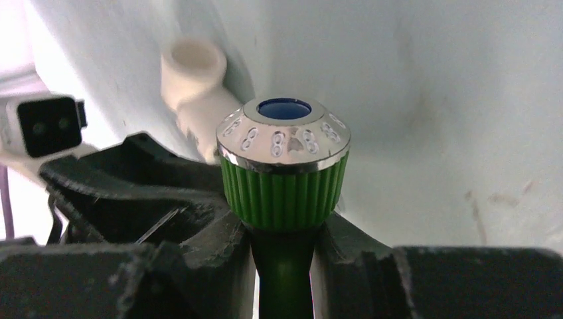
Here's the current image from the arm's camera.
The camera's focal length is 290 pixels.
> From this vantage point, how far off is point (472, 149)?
Point (472, 149) lies at roughly 9.9 cm from the camera.
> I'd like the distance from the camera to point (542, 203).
In camera coordinates, point (542, 203) has a depth of 9.3 cm.
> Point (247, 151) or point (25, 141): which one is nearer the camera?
Between point (25, 141) and point (247, 151), the nearer to the camera turns out to be point (247, 151).
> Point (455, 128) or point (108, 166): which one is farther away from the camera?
Comparing point (108, 166) and point (455, 128), the more distant object is point (108, 166).
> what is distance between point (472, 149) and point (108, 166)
Point (108, 166) lies at a distance from point (472, 149) of about 22.6 cm.
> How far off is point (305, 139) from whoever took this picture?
Point (305, 139) is at a depth of 7.6 cm.
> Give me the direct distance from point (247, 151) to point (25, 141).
In the real scene, point (247, 151) and point (25, 141) are separated by 20.4 cm, point to point.
